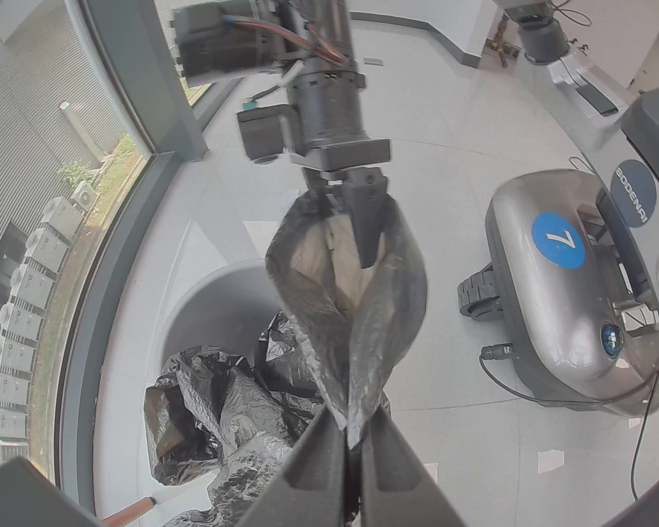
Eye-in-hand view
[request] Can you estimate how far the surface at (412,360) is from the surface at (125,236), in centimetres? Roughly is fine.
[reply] 73
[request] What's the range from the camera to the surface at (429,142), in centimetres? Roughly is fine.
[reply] 76
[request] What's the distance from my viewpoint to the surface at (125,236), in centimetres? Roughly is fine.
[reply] 51
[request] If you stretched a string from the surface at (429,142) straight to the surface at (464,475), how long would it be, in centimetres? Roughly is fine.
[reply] 95
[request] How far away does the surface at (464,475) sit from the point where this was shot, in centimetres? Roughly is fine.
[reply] 32
